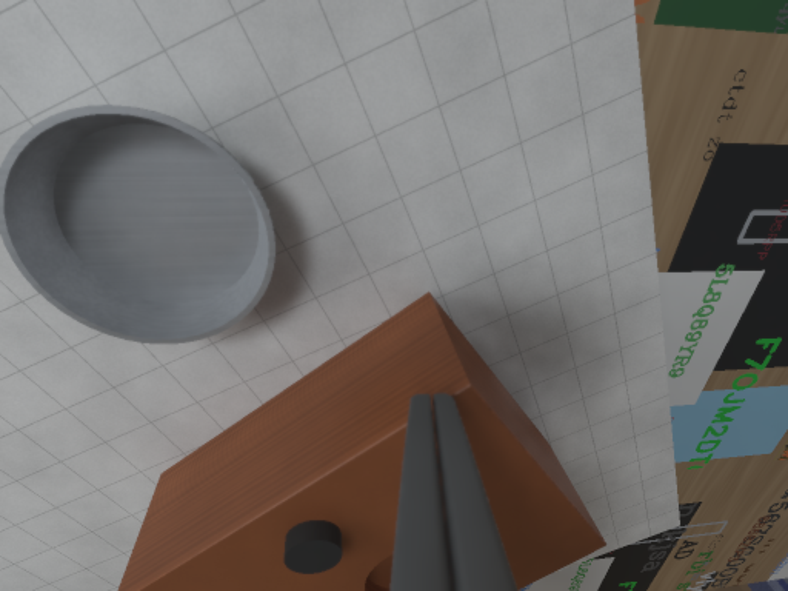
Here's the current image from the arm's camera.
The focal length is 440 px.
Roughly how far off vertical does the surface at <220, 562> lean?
90 deg

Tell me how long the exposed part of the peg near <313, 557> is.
0.3 inches

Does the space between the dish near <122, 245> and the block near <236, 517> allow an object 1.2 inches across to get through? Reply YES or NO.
YES

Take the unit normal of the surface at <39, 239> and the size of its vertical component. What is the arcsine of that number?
18 deg

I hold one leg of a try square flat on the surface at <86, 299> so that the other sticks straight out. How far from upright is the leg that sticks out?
73 deg

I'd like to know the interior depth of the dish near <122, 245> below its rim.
0.6 inches

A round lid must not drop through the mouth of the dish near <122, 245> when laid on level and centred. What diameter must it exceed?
2.8 inches

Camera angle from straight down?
31 deg

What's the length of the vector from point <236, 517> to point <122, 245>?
3.9 inches

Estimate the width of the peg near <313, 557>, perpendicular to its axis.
0.8 inches

